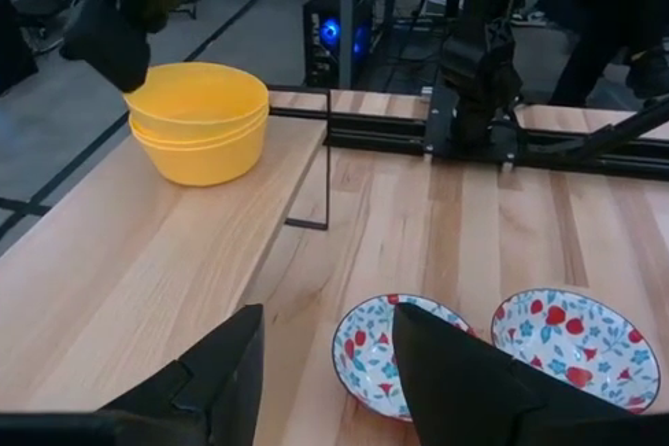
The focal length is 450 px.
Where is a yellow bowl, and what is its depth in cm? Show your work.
Pixel: (204, 166)
Edge pixels: (153, 162), (260, 148)
Span in the image = √((260 − 153)² + (162 − 148)²) = 108 px
True span ≈ 9.0 cm
Depth = focal length × true span ÷ span in the image = 450 × 9.0 ÷ 108 = 37.5 cm
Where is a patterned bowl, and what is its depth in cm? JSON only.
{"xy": [555, 328], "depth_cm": 40.1}
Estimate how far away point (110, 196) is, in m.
0.383
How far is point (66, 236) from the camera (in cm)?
34.9
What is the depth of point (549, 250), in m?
0.501
